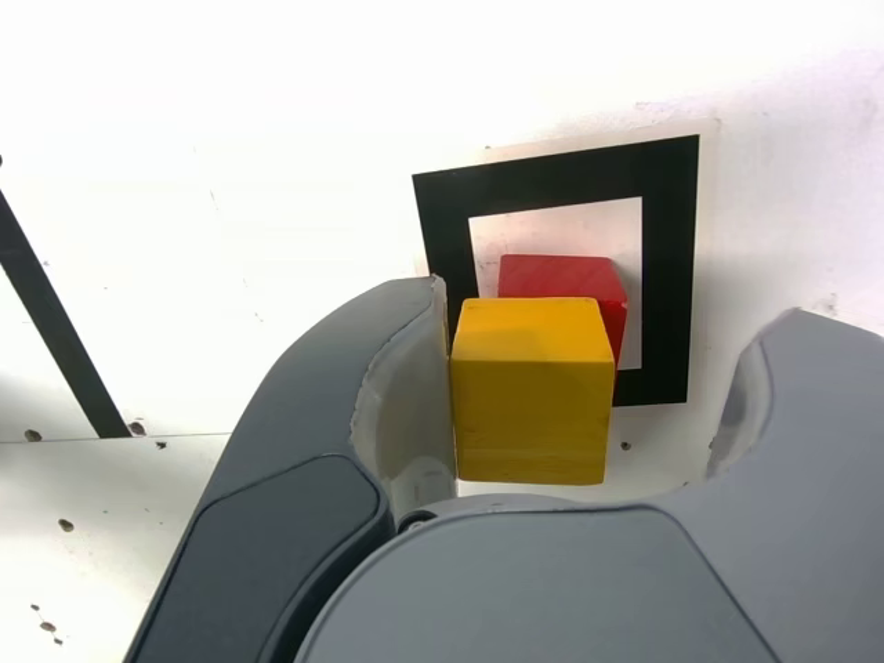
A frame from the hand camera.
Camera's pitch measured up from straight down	28°
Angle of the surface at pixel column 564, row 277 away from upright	2°
